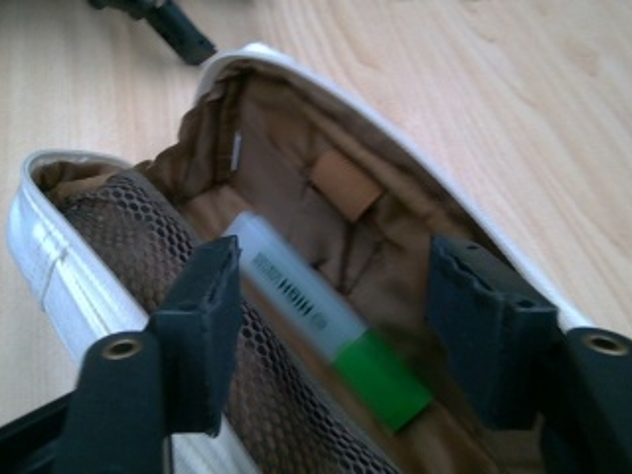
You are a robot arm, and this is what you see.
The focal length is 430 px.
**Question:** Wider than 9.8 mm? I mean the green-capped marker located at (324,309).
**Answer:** Yep

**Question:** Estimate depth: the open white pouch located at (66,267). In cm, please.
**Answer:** It's about 13.0 cm away.

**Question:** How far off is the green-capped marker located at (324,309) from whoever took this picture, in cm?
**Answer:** 19.4 cm or so.

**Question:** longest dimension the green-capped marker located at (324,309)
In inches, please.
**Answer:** It measures roughly 4.8 in.

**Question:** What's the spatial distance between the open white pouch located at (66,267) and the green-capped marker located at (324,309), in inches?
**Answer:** Estimated: 4.2 in.

